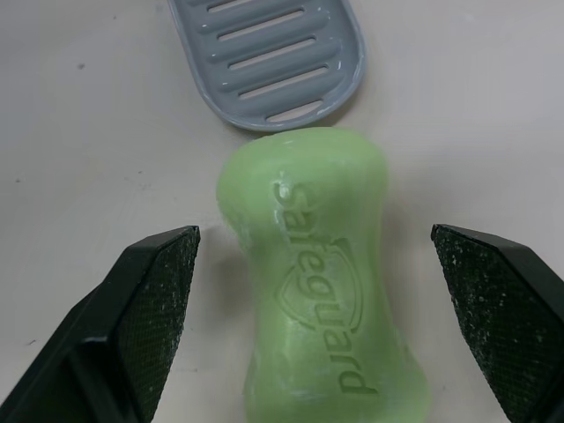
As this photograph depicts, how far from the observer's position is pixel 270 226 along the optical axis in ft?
0.28

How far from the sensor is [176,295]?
0.08 metres

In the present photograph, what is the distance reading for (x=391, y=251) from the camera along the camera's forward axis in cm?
9.8

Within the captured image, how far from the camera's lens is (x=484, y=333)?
7.7 centimetres

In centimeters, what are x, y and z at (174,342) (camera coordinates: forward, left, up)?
(8.1, 2.6, -3.1)

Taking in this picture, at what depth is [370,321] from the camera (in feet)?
0.27

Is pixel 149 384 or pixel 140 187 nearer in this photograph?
pixel 149 384

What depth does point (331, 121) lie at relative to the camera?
0.11 meters

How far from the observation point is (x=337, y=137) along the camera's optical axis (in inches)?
3.65

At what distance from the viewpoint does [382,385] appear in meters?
0.08

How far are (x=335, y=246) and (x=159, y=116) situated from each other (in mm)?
74

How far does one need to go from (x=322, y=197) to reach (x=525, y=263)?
1.76 inches

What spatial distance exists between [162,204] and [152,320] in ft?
0.15

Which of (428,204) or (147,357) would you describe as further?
(428,204)

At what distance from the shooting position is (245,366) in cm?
9.4

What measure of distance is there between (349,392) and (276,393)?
1.7 cm

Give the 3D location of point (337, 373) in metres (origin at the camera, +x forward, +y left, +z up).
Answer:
(0.078, -0.012, -0.037)

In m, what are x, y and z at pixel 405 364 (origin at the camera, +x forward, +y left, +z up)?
(0.082, -0.029, -0.036)

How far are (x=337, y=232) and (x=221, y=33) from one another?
0.09 m

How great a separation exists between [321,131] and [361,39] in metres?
0.04

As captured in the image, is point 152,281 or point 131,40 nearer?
point 152,281
